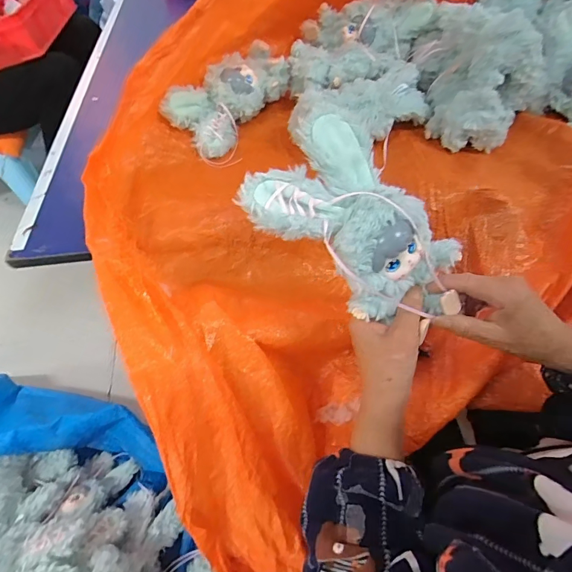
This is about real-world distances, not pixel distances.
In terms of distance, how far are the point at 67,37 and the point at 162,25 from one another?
0.301 m

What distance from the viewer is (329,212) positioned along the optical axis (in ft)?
1.099

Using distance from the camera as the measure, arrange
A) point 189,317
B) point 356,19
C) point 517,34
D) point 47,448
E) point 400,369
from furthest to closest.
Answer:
point 47,448, point 356,19, point 517,34, point 189,317, point 400,369

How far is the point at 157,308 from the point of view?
372mm

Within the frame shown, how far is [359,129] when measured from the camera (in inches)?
13.50

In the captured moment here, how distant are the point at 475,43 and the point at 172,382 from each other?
587 mm

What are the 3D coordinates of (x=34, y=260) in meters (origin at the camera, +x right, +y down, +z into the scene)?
(-0.304, -0.030, 0.464)

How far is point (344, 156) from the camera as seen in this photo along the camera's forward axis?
33.3 cm

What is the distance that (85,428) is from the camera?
784 millimetres

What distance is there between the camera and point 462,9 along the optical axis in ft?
1.981

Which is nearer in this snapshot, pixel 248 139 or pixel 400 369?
pixel 400 369

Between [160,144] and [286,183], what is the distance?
0.938ft

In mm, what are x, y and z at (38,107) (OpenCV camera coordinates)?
(-684, -495, 1064)

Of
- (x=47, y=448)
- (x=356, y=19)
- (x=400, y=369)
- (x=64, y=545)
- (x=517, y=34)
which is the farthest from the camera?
(x=47, y=448)

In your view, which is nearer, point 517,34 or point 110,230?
point 110,230

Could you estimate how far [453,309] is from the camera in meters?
0.353

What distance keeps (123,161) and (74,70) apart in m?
0.747

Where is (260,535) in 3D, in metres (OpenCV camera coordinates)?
(-0.023, 0.234, 0.360)

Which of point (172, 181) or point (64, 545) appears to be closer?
point (172, 181)

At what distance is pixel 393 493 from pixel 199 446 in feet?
0.546

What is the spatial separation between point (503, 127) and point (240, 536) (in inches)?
23.05

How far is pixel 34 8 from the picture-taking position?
37.89 inches

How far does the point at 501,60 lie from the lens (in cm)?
50.0
